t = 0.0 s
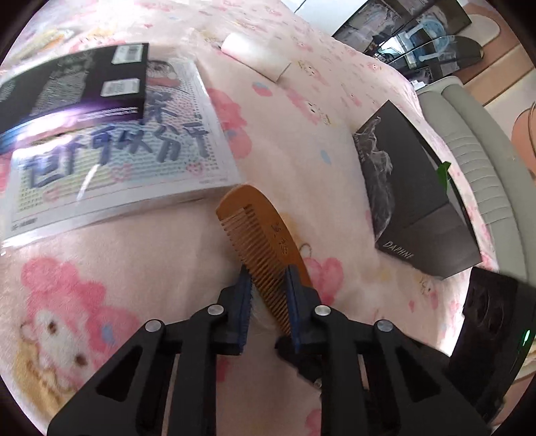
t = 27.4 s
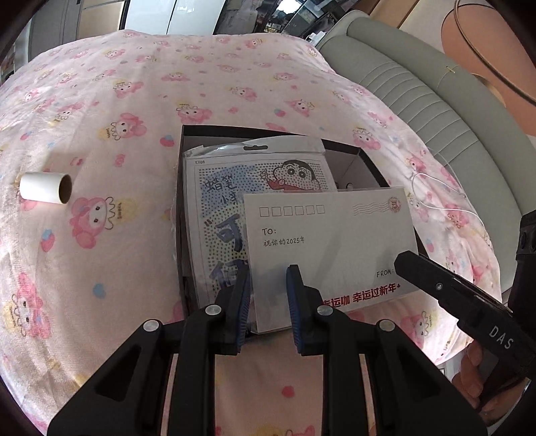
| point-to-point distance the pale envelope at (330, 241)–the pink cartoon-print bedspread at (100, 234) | 251 mm |
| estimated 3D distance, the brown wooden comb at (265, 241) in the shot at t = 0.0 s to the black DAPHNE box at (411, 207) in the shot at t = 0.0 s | 184 mm |
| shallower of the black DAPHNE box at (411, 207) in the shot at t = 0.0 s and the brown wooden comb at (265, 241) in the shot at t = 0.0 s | the brown wooden comb |
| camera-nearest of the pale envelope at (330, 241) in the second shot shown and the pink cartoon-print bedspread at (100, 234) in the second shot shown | the pale envelope |
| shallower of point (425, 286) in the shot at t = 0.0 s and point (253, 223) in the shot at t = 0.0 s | point (253, 223) in the shot at t = 0.0 s |
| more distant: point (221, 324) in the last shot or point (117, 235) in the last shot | point (117, 235) in the last shot |
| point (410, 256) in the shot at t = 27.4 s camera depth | 117 mm |
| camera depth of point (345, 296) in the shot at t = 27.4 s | 129 mm |
